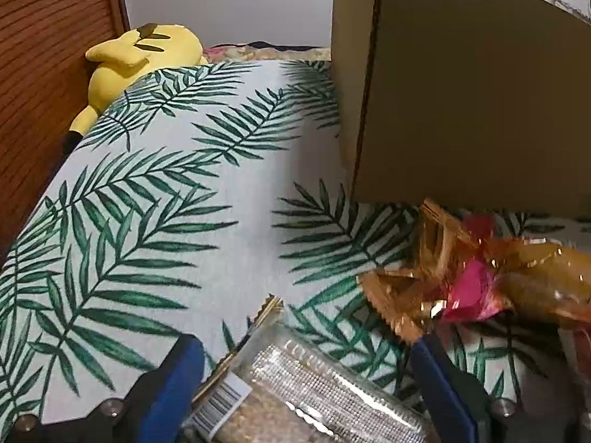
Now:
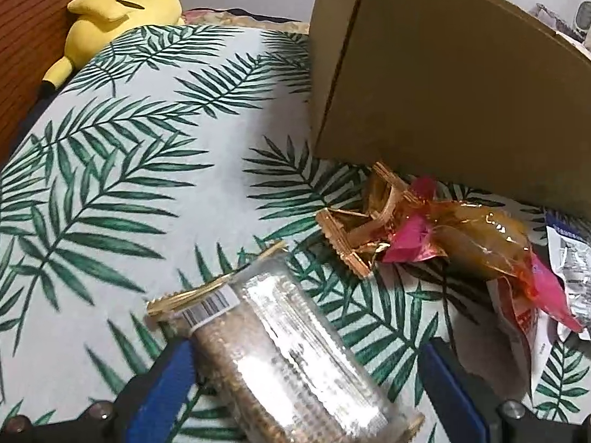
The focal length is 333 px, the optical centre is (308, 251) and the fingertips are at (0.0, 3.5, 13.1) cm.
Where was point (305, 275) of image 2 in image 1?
[350, 348]
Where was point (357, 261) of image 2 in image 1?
[410, 325]
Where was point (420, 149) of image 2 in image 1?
[469, 179]
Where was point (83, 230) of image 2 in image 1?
[100, 306]
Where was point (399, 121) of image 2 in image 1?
[443, 150]
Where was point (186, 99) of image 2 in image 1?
[205, 146]
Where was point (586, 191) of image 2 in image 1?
out of view
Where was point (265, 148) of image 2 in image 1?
[295, 196]
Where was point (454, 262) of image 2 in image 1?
[520, 312]
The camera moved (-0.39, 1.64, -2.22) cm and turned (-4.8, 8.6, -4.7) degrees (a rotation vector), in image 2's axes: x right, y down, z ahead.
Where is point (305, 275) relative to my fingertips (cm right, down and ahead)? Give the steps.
Same point in image 1: (350, 348)
Lens distortion: small
With the camera's turn undone = (350, 348) rotated by (4.8, -8.6, 4.7) degrees = (293, 319)
Shift in y = 319 - 275 = 44 px
Pixels from centre = 319 - 251 = 68 px
Depth = (focal length · move down - pixels from centre · move ahead) / shift = (333 · 1.64 - 68 · (-2.22)) / 44 = (546.12 - (-150.96)) / 44 = 697.08 / 44 = 15.8 cm
Right of the camera = (x - centre x) · depth / focal length = (305 - 308) · 15.8 / 333 = -0.1 cm
Down from the camera = (y - centre y) · depth / focal length = (275 - 251) · 15.8 / 333 = 1.1 cm
Offset = (right, down, depth) - fingertips = (-0.1, 1.1, 15.8) - (0.0, 3.5, 13.1) = (-0.1, -2.4, 2.7) cm
Between the fingers? no
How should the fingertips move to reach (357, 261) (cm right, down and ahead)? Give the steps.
Same point in image 1: (410, 325)
Lens distortion: too large to triangulate
Estimated depth ≈ 15.0 cm
Right of the camera = (x - centre x) · depth / focal length = (357 - 308) · 15.0 / 333 = 2.2 cm
Down from the camera = (y - centre y) · depth / focal length = (261 - 251) · 15.0 / 333 = 0.5 cm
Offset = (right, down, depth) - fingertips = (2.2, 0.5, 15.0) - (0.0, 3.5, 13.1) = (2.2, -3.0, 1.9) cm
Between the fingers? no
